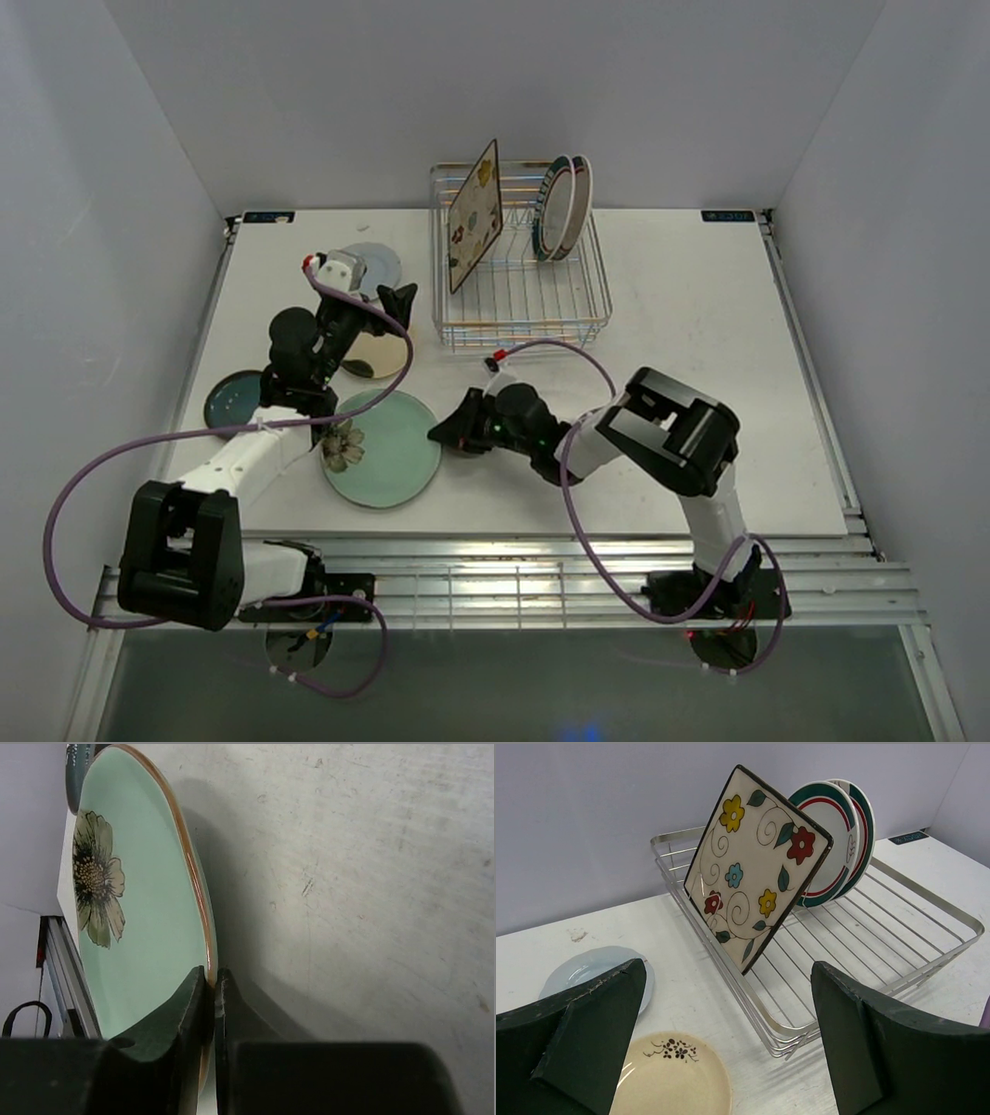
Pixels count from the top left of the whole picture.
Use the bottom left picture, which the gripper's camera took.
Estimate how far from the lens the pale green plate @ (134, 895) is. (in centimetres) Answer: 22.4
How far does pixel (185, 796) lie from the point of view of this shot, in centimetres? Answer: 21.3
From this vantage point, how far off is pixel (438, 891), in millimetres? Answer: 99
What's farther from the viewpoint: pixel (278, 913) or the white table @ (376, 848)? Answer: pixel (278, 913)
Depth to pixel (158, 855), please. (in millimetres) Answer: 197
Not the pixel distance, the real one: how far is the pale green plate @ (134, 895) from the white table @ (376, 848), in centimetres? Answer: 15.5
